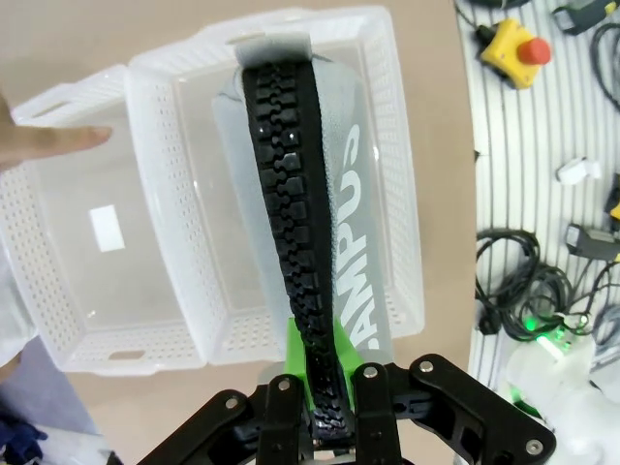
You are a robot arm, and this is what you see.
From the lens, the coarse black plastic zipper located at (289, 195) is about 0.110 m away.
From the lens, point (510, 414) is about 0.077 m away.
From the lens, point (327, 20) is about 0.241 m away.
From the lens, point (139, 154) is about 0.257 m away.
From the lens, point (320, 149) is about 0.109 m away.
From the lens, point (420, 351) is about 0.412 m away.
